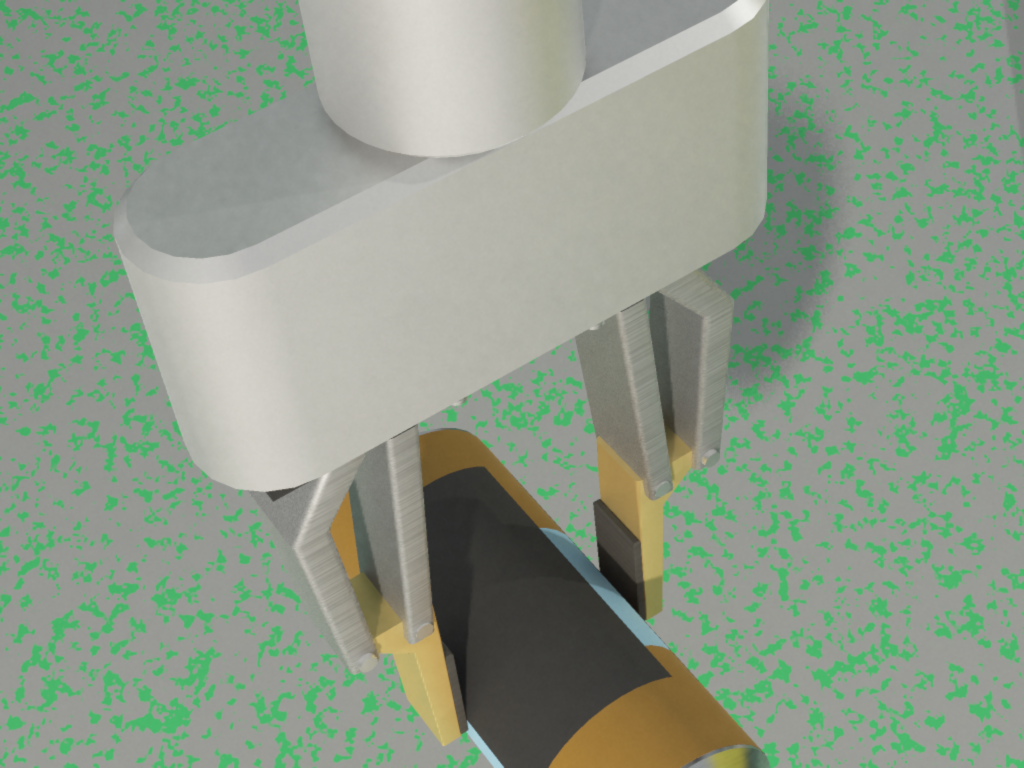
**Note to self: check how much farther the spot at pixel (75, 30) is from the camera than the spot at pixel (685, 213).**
roughly 36.0 centimeters

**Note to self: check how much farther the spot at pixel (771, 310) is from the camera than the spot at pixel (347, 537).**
roughly 18.2 centimeters

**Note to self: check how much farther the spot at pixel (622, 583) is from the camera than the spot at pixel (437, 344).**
roughly 12.5 centimeters

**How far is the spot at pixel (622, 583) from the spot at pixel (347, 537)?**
roughly 7.5 centimeters

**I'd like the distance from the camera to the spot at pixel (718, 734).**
roughly 43.8 centimeters

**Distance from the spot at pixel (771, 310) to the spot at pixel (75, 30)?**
roughly 29.5 centimeters

